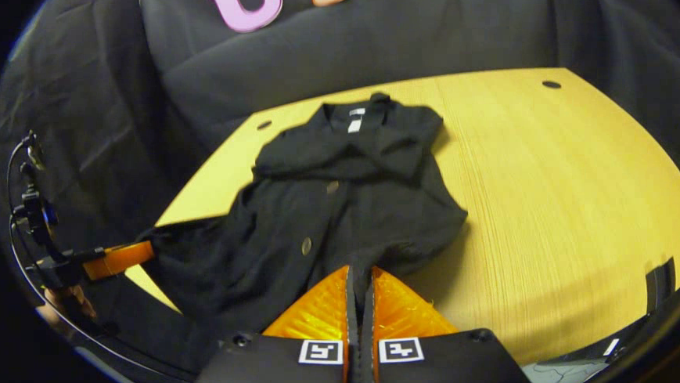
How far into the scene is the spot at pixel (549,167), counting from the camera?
11in
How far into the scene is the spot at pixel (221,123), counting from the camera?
35in
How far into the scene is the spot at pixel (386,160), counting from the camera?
14in
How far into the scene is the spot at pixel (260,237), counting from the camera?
14in
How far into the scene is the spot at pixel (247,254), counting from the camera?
13in
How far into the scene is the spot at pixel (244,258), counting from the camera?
13in
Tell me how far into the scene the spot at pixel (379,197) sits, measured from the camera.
14in
